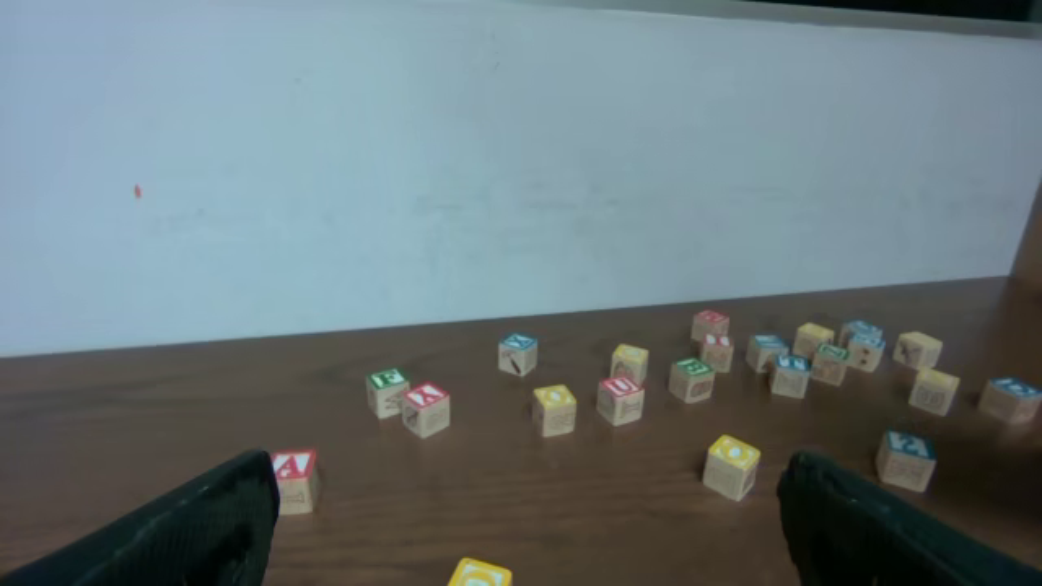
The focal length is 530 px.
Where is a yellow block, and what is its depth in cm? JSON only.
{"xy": [739, 454], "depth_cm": 38.5}
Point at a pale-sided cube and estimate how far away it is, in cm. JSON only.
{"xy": [906, 461], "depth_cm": 39.3}
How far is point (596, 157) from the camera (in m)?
0.627
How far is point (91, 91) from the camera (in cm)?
48.3
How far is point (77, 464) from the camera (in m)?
0.396
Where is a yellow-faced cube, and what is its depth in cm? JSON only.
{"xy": [556, 406], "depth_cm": 43.8}
